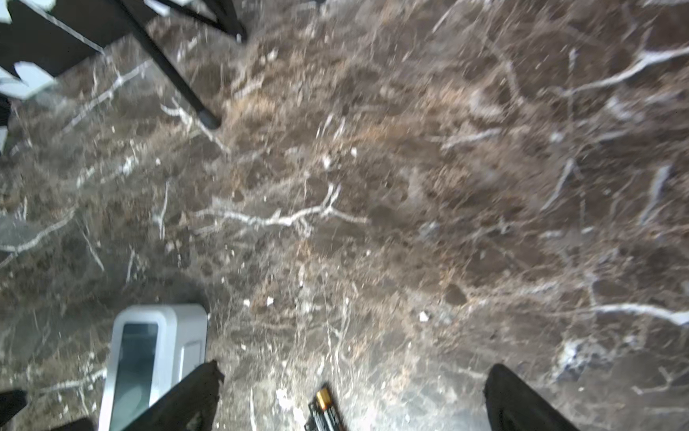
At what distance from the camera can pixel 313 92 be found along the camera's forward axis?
12.00 inches

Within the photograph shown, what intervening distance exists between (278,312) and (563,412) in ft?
0.764

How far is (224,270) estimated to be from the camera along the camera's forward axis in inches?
11.65

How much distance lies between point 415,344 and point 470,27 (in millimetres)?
274

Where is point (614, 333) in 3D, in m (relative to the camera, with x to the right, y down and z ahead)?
(0.180, 0.073, 0.170)

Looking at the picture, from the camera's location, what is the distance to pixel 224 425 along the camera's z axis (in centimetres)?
25.6

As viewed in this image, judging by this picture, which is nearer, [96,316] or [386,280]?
[386,280]

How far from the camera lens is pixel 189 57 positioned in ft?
1.323

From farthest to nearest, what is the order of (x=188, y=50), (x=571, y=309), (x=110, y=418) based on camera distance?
(x=188, y=50) > (x=110, y=418) > (x=571, y=309)

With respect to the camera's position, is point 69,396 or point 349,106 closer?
point 349,106

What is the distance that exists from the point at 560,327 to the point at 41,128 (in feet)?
2.743

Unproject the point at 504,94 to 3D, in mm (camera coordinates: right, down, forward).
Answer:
(139, -97, 229)

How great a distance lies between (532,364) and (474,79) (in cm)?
22.2

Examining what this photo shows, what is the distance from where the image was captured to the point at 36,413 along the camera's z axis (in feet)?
1.171

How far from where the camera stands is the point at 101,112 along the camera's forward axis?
458 mm

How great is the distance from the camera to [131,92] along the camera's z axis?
1.440 feet

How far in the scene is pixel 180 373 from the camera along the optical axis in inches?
10.06

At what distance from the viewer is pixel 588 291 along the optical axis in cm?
18.0

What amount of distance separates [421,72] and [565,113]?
126mm

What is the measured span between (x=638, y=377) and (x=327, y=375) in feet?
0.709

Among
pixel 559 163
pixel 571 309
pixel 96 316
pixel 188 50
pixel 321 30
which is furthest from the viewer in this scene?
pixel 188 50

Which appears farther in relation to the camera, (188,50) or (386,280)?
(188,50)

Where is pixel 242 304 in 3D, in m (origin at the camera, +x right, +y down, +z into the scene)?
(-0.107, 0.088, 0.278)
